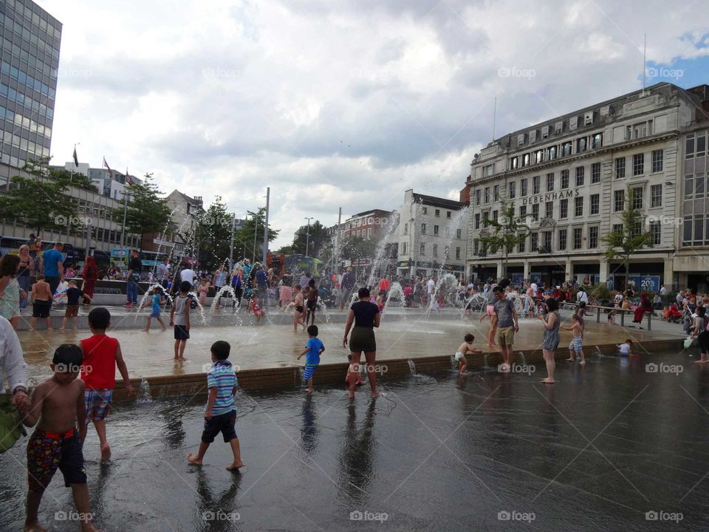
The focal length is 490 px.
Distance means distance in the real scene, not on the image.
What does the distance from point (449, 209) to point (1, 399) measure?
75456 millimetres

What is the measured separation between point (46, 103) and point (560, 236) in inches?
2693

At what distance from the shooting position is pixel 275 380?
8.27 m

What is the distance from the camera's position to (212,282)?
30656 mm

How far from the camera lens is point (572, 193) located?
4894cm

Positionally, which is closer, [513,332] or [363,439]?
[363,439]

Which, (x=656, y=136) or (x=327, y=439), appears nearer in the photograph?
(x=327, y=439)

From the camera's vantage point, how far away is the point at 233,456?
506 centimetres

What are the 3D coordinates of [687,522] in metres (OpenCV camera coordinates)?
(2.71, 2.09, 3.96)

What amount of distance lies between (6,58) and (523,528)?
245ft

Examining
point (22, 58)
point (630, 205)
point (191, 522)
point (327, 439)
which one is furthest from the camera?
point (22, 58)

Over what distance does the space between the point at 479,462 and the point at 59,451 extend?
387 cm

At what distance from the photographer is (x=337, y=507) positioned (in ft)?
13.1

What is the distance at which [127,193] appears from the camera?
47.9 metres

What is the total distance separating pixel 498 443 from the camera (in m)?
5.81

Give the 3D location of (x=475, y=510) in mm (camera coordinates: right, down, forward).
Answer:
(1004, 2024, 4027)

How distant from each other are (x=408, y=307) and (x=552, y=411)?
2149 centimetres

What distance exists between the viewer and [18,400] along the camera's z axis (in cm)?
322

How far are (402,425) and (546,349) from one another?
485 cm

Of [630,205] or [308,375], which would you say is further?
[630,205]

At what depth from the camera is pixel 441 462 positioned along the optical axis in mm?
5094

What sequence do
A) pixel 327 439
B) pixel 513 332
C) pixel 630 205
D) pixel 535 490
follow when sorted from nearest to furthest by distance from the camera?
pixel 535 490 < pixel 327 439 < pixel 513 332 < pixel 630 205

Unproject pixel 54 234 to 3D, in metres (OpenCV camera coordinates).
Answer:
(-34.89, -3.65, 56.62)
